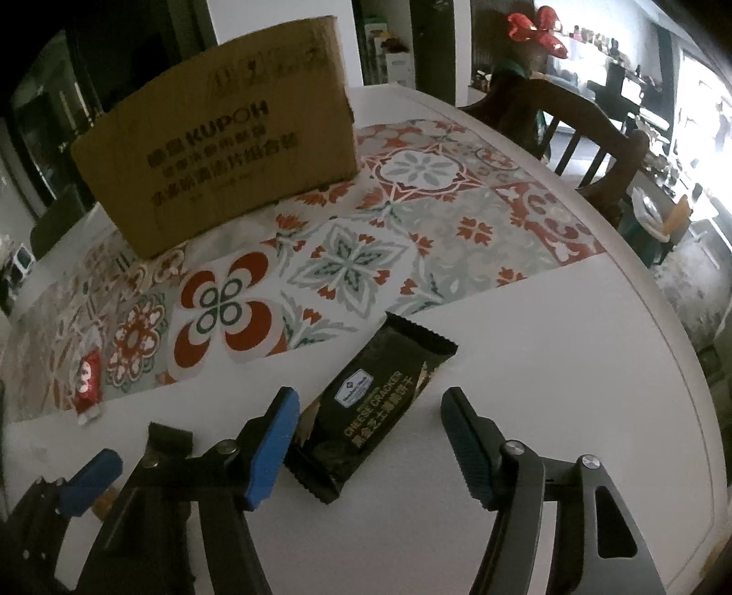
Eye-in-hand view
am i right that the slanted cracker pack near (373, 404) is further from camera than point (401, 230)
No

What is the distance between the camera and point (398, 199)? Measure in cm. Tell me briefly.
Somewhere near 20.9 centimeters.

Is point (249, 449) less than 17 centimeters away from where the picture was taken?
Yes

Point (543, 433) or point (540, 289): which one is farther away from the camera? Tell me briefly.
It's point (540, 289).

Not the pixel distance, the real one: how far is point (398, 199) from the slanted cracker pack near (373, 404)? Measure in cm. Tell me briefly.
About 16.0 centimeters, straight-line.

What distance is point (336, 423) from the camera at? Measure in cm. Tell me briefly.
Point (336, 423) sits about 11.3 centimeters away.

